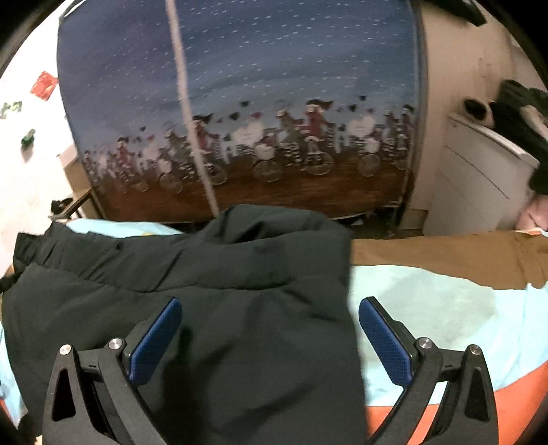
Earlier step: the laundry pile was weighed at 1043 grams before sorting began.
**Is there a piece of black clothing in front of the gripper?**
Yes, a black garment is in front of the gripper.

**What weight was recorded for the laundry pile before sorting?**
1043 grams

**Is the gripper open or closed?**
It is open.

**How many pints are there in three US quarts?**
6 pints

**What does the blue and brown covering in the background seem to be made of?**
It seems to be made of fabric.

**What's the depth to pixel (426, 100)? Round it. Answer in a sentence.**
From the lens, pixel (426, 100) is about 50 centimeters away.

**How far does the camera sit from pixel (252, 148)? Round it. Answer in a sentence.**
Relative to the camera, pixel (252, 148) sits at a depth of 63 centimeters.

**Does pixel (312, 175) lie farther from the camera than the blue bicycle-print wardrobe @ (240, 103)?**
Yes

